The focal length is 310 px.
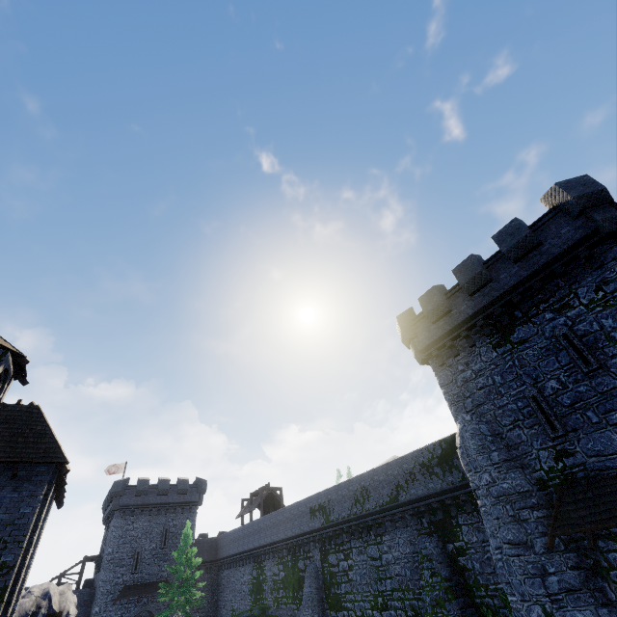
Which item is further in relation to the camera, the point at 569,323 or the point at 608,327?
the point at 569,323

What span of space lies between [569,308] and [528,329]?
172 centimetres

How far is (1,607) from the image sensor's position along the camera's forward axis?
34.9 ft

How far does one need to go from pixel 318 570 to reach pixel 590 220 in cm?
3059

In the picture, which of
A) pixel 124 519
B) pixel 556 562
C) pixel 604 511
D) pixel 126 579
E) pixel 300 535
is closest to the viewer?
pixel 604 511

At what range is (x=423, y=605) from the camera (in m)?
16.5

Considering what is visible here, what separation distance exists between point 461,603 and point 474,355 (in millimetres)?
12844

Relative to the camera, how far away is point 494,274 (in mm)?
15555

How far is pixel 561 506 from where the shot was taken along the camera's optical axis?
11148mm

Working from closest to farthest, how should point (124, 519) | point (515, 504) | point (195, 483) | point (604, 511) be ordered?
point (604, 511)
point (515, 504)
point (124, 519)
point (195, 483)

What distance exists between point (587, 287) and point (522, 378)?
4528 mm

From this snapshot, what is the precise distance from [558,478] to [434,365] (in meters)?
7.12

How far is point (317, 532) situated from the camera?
86.8 ft

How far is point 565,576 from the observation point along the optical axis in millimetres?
10578

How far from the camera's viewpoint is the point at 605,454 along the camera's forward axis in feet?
35.8

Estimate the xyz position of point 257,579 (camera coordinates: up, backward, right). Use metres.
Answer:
(-29.08, -33.06, -5.42)

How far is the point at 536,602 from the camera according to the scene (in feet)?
35.0

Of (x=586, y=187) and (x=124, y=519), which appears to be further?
(x=124, y=519)

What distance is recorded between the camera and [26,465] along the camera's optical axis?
13062 mm

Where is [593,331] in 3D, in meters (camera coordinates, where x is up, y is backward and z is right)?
(-0.89, -12.05, 11.13)

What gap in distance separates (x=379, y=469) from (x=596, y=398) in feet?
48.7

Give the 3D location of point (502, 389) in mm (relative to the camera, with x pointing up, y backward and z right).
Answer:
(-3777, -14305, 9007)
